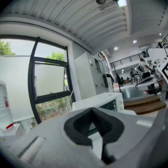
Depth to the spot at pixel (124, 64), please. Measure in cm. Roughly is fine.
About 484 cm
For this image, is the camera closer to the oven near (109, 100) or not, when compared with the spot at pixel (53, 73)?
Yes
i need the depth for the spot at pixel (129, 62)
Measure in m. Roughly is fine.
About 4.36 m
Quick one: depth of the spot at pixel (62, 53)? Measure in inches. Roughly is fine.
About 54 in
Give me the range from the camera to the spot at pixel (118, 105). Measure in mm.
About 336 mm
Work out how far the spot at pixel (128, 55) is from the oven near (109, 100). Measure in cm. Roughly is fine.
About 761 cm
